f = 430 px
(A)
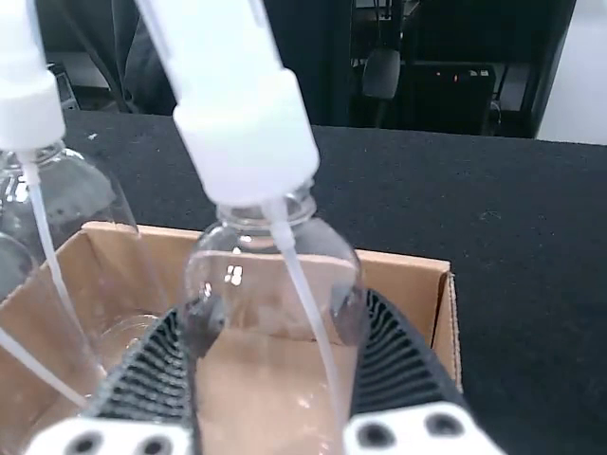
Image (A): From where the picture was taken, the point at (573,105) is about one thousand four hundred seventeen millimetres away.
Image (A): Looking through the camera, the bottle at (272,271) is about ninety-six millimetres away.
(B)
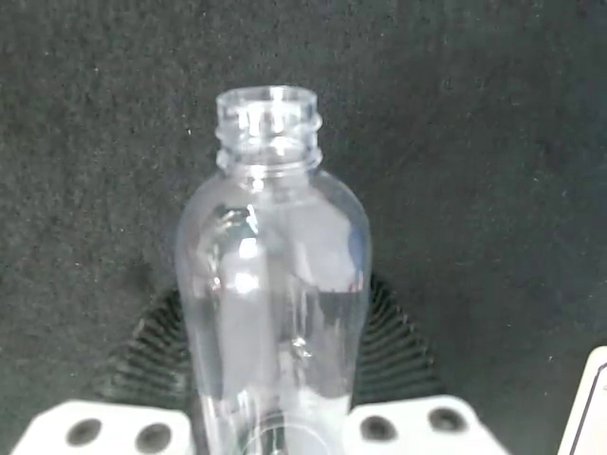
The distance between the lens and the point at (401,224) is one hundred eighty-six millimetres.
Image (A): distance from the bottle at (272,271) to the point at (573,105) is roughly one thousand six hundred fifty-three millimetres
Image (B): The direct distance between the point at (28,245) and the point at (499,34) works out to two hundred seven millimetres.
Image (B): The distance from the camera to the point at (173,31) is one hundred sixty millimetres.
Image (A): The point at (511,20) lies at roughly one thousand three hundred fifty-eight millimetres from the camera.
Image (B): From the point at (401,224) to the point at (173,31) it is one hundred nineteen millimetres.
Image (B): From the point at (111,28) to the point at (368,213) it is one hundred twenty-two millimetres.
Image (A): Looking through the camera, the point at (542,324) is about one hundred eighty-eight millimetres away.
